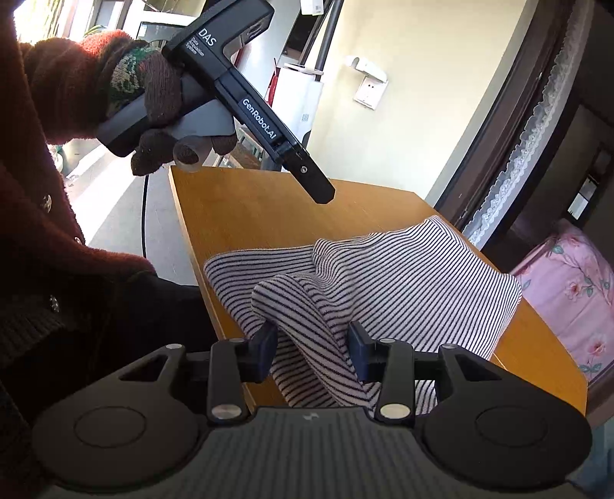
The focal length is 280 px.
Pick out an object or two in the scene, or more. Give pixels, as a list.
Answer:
- striped garment [403, 280]

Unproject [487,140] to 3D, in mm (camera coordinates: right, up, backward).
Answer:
(488, 331, -633)

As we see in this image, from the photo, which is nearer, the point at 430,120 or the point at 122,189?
the point at 430,120

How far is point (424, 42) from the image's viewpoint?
2.004 ft

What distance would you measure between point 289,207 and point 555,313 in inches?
51.27

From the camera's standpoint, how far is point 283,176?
0.413 metres

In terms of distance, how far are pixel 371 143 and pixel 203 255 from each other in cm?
76.7

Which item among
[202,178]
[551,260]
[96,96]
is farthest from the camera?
[551,260]

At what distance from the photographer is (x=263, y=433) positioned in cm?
4.8

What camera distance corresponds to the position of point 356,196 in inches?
18.13

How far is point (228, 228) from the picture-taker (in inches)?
10.51

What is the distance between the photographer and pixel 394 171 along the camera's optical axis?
0.796m

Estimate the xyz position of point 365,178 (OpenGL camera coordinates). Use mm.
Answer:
(175, 260, -882)

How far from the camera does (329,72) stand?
2.991ft

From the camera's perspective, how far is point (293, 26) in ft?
8.196

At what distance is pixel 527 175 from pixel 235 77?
1032mm

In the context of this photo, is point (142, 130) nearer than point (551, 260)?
Yes

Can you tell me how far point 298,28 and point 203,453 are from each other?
142.33 inches
